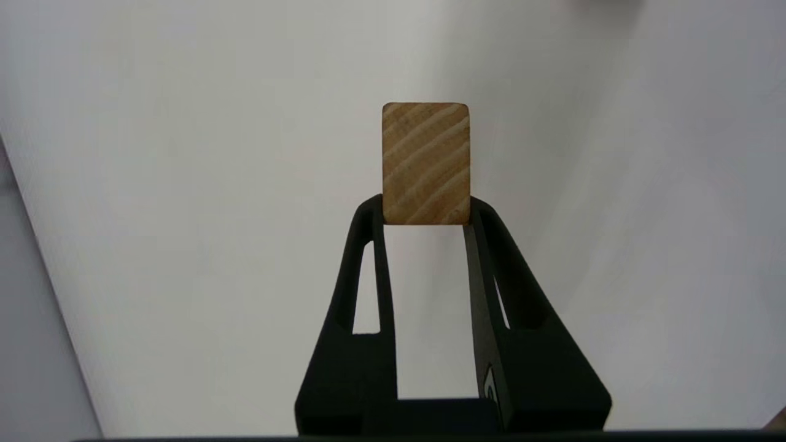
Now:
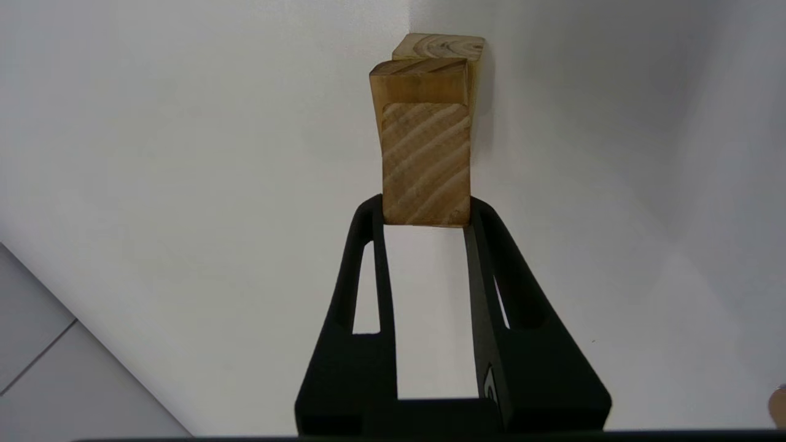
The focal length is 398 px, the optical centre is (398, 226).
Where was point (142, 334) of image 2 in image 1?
[109, 215]
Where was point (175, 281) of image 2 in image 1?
[204, 126]
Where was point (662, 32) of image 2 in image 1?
out of view
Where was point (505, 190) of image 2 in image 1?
[645, 28]
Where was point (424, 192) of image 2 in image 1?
moved
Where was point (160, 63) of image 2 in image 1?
out of view
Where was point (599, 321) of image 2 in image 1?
[678, 213]
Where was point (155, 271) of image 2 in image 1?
[183, 107]
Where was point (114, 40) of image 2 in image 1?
out of view
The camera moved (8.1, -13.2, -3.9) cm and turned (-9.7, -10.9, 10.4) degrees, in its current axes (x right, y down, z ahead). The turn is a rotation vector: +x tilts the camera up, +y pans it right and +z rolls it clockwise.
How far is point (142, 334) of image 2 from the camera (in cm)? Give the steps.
In image 1: (109, 215)
Lens distortion: small
Without the rotation = (109, 215) rotated by (9.7, 10.9, -10.4) degrees = (206, 193)
Parallax in y = 193 - 334 = -141 px
Pixels from centre = 193 - 226 = -33 px
Depth = (focal length * move down - pixels from centre * move ahead) / parallax = (398 * (-13.2) - (-33) * (-3.9)) / (-141) = (-5253.6 - 128.7) / (-141) = -5382.3 / (-141) = 38.2 cm
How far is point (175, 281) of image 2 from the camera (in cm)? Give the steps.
In image 1: (204, 126)
Lens distortion: small
Without the rotation = (204, 126) rotated by (9.7, 10.9, -10.4) degrees = (264, 91)
Parallax in y = 91 - 281 = -190 px
Pixels from centre = 91 - 226 = -135 px
Depth = (focal length * move down - pixels from centre * move ahead) / parallax = (398 * (-13.2) - (-135) * (-3.9)) / (-190) = (-5253.6 - 526.5) / (-190) = -5780.1 / (-190) = 30.4 cm
